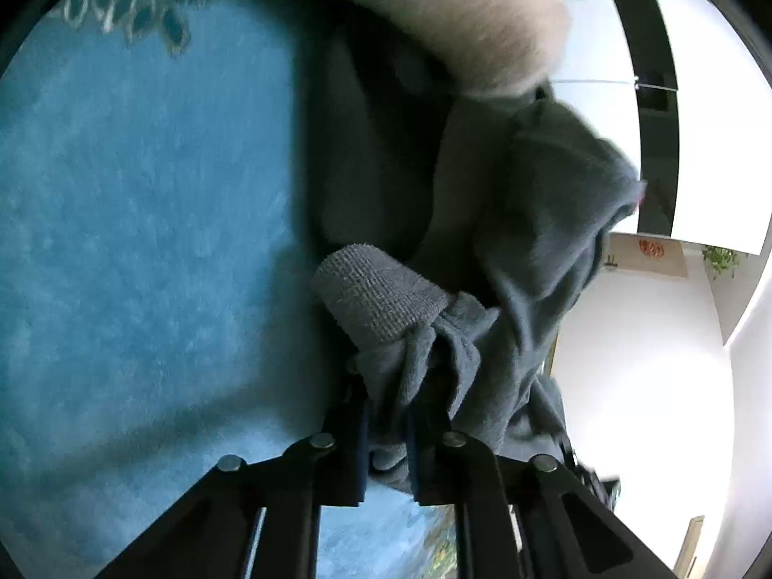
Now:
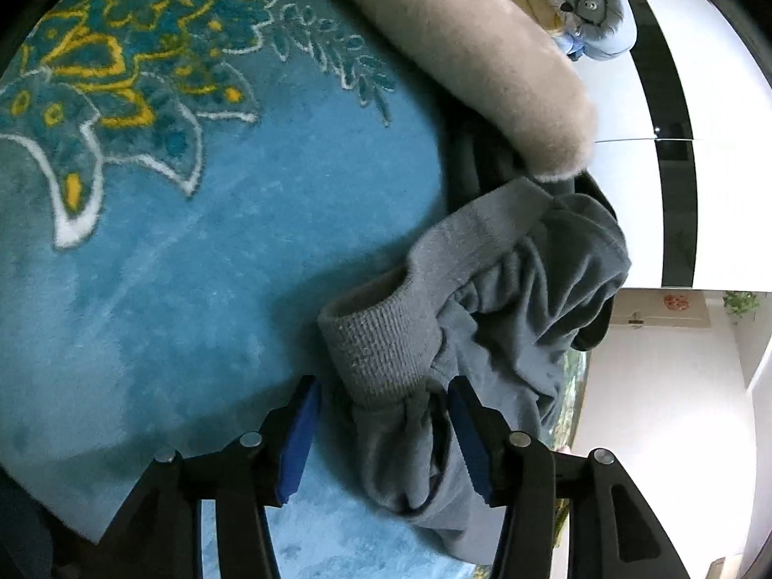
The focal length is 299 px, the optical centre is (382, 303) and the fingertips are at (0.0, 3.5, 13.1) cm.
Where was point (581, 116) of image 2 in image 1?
[542, 4]
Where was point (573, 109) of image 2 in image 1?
out of view
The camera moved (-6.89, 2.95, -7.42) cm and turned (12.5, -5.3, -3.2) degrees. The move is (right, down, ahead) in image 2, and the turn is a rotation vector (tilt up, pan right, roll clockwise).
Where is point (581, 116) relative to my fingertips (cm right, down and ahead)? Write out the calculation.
Match in image 1: (542, 4)
Lens distortion: too large to triangulate
Depth ≈ 16.3 cm
Right of the camera ≈ 15.8 cm
Down from the camera ≈ -14.9 cm
Offset = (right, down, depth) − fingertips = (15.8, -14.9, 16.3) − (0.0, 3.5, 13.1) = (15.8, -18.4, 3.2) cm
Between the fingers? no
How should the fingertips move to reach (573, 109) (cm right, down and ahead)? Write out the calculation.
Match in image 1: out of view, so can't triangulate
Depth ≈ 15.9 cm
Right of the camera ≈ 14.7 cm
Down from the camera ≈ -15.0 cm
Offset = (right, down, depth) − fingertips = (14.7, -15.0, 15.9) − (0.0, 3.5, 13.1) = (14.7, -18.5, 2.8) cm
Between the fingers? no
